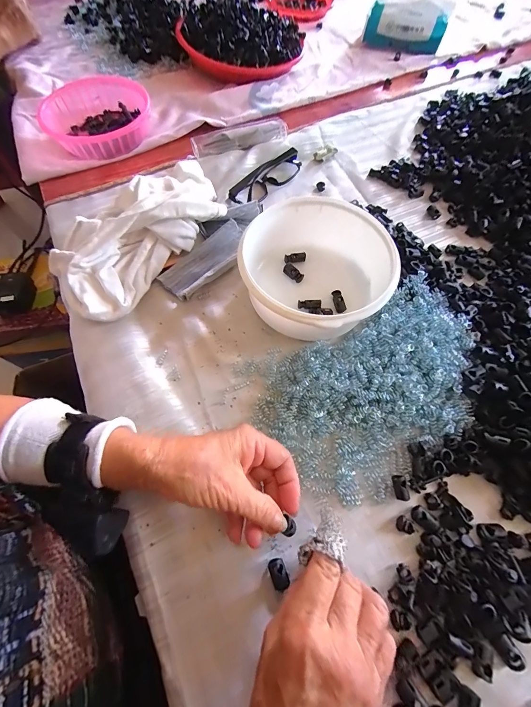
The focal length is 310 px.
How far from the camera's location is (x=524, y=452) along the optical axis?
11.58 inches

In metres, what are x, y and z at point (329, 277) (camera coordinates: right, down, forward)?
(0.078, -0.097, 0.381)

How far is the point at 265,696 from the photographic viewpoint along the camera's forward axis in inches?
8.02

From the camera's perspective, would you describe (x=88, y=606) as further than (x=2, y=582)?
Yes

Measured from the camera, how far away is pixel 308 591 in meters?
0.218

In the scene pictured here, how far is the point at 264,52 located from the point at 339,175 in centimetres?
33.1

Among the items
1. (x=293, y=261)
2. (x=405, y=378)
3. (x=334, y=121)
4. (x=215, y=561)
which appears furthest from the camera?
(x=334, y=121)

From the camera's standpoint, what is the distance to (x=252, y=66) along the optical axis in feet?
1.826

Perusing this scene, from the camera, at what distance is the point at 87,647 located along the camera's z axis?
26.8 cm

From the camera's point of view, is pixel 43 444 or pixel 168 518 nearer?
pixel 43 444

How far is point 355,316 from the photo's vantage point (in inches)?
11.44

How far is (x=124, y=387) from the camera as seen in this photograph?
1.045 feet

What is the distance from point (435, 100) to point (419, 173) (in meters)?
0.217

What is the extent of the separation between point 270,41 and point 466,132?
403 millimetres

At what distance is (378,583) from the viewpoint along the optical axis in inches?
11.06

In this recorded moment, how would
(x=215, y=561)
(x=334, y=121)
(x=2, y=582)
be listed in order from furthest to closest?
(x=334, y=121) > (x=215, y=561) > (x=2, y=582)

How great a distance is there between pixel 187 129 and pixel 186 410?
48.4cm

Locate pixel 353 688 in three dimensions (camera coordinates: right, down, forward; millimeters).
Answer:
(49, 189, 201)

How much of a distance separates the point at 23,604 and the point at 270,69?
843 mm

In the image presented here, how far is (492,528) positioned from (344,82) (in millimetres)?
753

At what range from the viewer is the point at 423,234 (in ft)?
1.393

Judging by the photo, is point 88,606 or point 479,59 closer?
point 88,606

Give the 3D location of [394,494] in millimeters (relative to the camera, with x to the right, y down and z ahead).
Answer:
(115, 124, 302)
